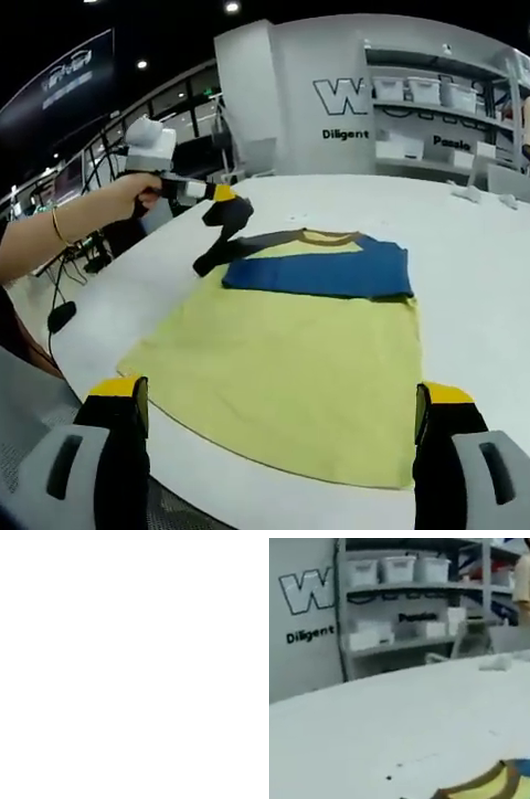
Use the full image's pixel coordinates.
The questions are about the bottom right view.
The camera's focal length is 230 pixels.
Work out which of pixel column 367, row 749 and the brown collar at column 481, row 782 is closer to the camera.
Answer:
The brown collar at column 481, row 782
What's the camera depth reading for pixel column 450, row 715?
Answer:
0.51 meters
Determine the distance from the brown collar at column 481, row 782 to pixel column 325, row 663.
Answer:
2.34 meters
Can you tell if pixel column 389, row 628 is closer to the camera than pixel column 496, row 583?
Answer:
Yes
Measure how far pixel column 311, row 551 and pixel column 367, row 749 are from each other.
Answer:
2.46 meters
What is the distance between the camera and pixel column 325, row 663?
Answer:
2.41 meters
